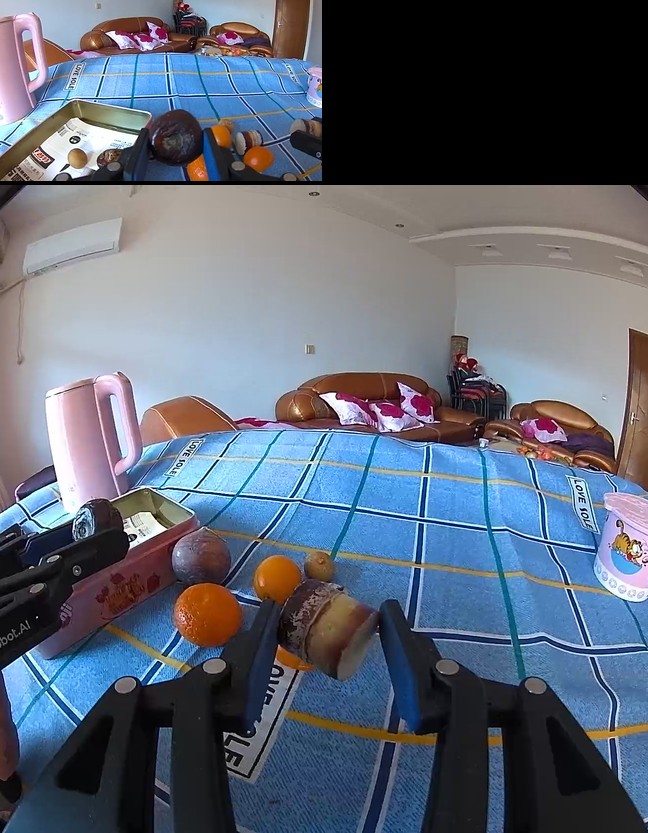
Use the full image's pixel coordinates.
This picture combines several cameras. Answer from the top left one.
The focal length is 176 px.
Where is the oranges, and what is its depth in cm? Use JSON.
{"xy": [258, 158], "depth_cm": 18.0}
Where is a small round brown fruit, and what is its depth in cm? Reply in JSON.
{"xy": [77, 158], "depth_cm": 17.6}
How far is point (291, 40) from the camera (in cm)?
343.0
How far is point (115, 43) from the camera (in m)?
2.267
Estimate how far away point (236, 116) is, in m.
0.308
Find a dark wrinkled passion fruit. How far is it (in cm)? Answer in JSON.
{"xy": [175, 138], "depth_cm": 10.4}
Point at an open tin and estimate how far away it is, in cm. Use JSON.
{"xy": [112, 112], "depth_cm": 24.9}
